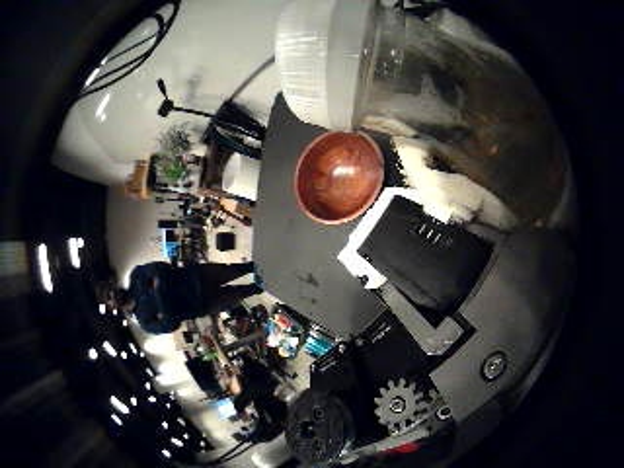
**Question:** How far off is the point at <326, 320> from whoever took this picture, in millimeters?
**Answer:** 391 mm

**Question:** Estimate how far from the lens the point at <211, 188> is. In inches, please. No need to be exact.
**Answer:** 41 in

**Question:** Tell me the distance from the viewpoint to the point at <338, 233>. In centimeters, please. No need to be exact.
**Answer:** 38 cm

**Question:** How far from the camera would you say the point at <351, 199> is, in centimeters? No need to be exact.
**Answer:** 32 cm

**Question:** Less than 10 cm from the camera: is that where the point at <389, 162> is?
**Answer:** no

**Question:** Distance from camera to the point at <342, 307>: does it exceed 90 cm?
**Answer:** no

